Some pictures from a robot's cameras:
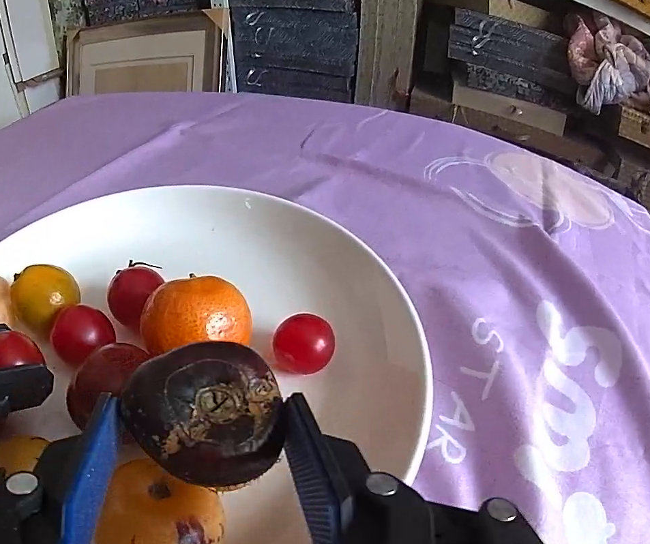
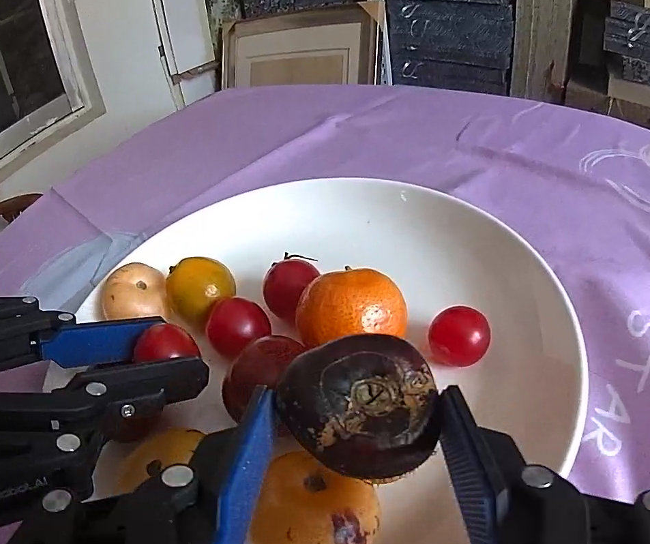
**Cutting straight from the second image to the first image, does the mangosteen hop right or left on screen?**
left

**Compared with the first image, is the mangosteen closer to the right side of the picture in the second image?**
yes

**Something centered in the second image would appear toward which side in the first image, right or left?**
left

